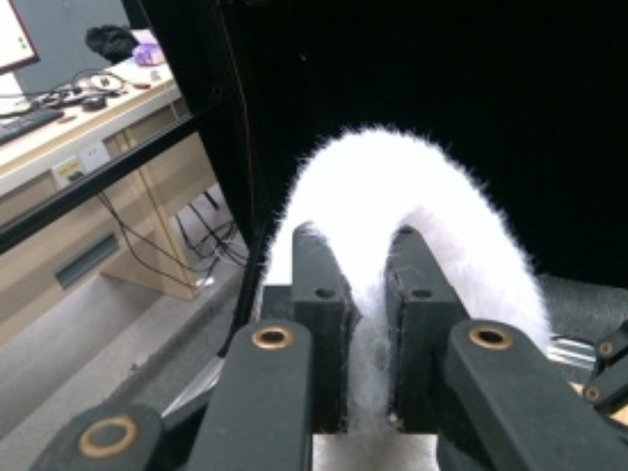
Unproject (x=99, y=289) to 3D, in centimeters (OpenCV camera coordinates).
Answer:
(-85.0, 21.2, 193.8)

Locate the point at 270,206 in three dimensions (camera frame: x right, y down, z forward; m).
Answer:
(-0.134, -0.088, 1.518)

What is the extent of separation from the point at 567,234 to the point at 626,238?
0.135 metres

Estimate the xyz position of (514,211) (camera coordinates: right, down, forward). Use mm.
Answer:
(552, -66, 1375)

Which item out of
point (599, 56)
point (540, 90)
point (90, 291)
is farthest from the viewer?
point (90, 291)

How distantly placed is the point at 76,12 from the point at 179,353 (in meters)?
3.302

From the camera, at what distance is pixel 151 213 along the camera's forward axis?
5.276ft

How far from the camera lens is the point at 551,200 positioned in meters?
1.297

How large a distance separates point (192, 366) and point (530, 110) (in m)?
1.170

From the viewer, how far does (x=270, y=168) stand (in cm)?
150.1

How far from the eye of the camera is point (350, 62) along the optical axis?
4.470 ft

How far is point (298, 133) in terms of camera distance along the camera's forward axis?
1554mm

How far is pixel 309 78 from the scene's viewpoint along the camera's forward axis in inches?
57.52

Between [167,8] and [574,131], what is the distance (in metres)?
1.025

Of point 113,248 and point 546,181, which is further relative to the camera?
point 113,248

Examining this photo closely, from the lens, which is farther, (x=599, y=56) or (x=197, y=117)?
(x=197, y=117)

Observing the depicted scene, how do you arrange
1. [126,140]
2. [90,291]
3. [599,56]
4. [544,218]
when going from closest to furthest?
[599,56]
[544,218]
[126,140]
[90,291]

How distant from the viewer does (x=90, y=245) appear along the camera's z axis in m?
1.424

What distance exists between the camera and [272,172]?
151.8cm

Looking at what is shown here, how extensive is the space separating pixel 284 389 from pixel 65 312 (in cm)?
205.0

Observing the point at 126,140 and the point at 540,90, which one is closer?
the point at 540,90

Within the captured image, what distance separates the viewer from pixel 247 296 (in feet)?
4.952

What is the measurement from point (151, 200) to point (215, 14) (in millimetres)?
624
